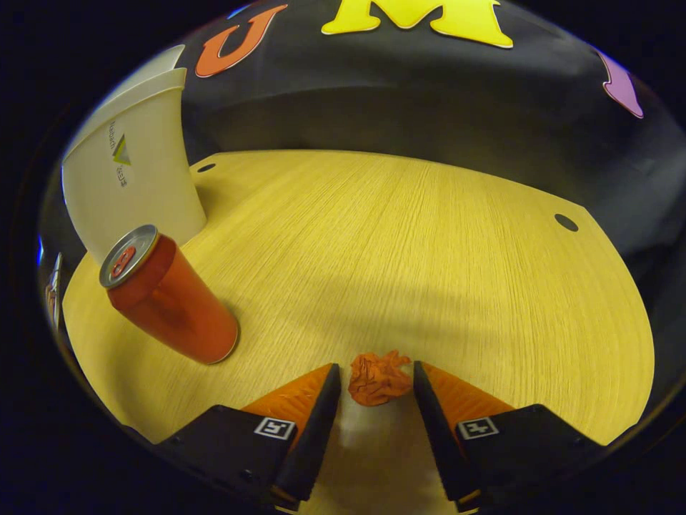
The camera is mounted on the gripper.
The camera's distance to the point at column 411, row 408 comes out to 114 mm.
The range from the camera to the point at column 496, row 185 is 344 mm.
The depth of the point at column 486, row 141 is 317 mm.
